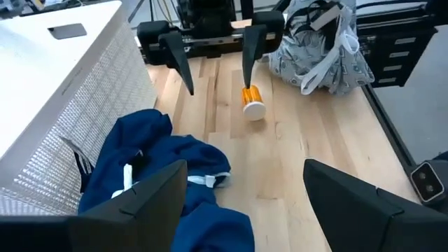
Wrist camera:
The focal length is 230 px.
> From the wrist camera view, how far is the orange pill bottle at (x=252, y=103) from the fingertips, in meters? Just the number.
0.340
